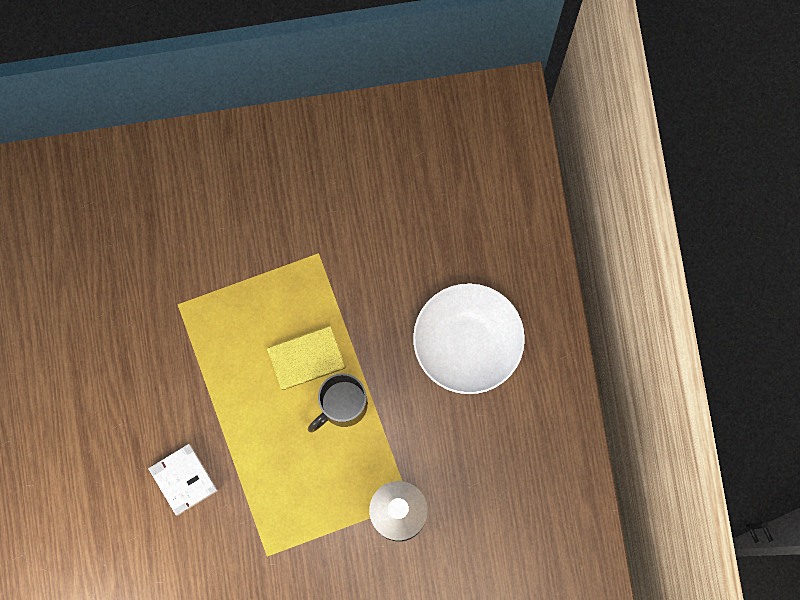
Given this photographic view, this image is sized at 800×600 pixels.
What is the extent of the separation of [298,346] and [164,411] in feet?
0.807

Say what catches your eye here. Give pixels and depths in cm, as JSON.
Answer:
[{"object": "bowl", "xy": [468, 338], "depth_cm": 304.2}, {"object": "box", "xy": [183, 479], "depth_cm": 298.8}]

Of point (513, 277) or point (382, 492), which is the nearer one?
point (382, 492)

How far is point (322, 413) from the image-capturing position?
2.933 metres

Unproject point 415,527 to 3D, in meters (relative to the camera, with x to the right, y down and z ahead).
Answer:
(0.023, 0.341, 2.757)

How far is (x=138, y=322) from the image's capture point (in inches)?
120.14

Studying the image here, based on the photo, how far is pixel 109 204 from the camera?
3.080 meters

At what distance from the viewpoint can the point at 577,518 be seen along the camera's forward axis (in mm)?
3004

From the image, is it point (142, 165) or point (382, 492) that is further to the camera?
point (142, 165)

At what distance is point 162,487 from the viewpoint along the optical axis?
298.6 cm

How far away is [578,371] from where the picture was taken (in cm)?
303.8

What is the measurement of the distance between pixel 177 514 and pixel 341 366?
358 mm

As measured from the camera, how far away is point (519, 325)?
300.6 cm

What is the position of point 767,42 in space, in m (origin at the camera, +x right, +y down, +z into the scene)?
(0.761, -0.533, 3.812)

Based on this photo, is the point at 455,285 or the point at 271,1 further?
the point at 271,1

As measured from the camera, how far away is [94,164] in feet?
10.138

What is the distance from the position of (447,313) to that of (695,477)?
665mm

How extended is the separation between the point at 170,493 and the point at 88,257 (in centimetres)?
42.0
